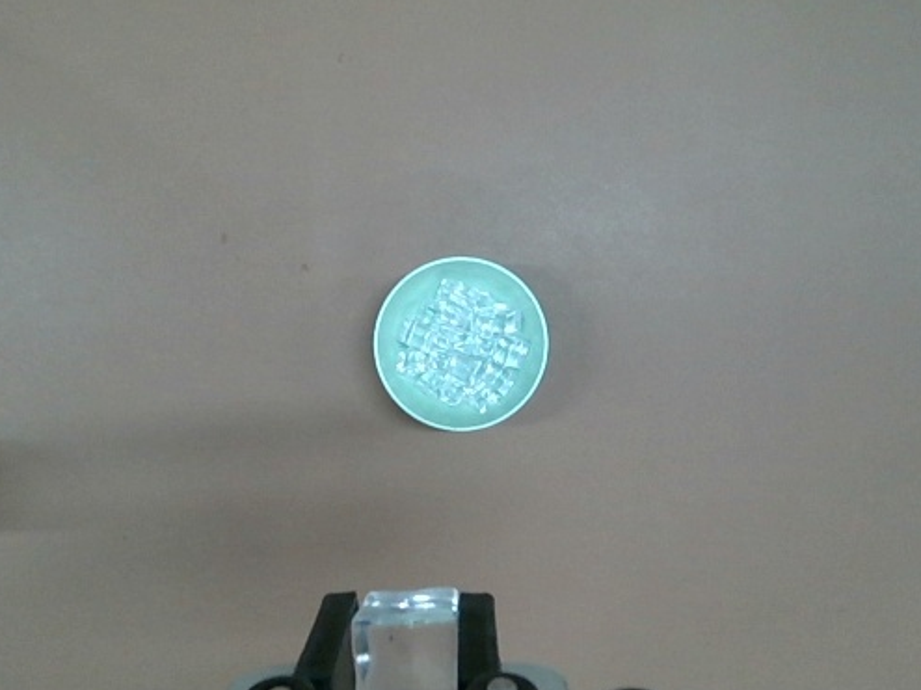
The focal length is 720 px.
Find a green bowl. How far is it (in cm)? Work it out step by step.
Position in the image: (415, 292)
Opposite edges: (374, 344), (547, 344)
Apparent span = 547 - 374 = 173 px
Physical span ≈ 13.5 cm
Depth = focal length × physical span / apparent span = 720 × 13.5 / 173 = 56.2 cm
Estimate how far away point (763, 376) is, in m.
0.609
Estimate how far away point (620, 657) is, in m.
0.636
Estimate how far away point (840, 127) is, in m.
0.587
